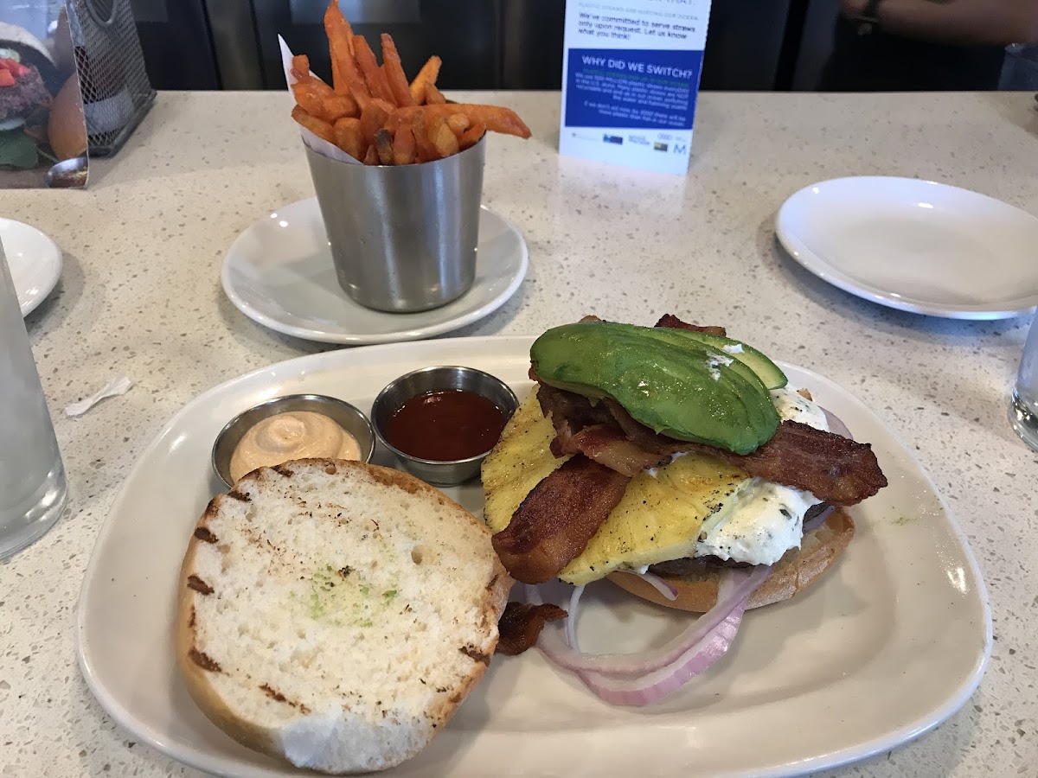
<question>Could you tell me the width of the burger @ x=666, y=492 (centimetres)? Round it.</question>
<answer>About 11 cm across.</answer>
<question>Quick question, how long is the avocado slice @ x=661, y=382 (centimetres)? Round it.</question>
<answer>8 cm.</answer>
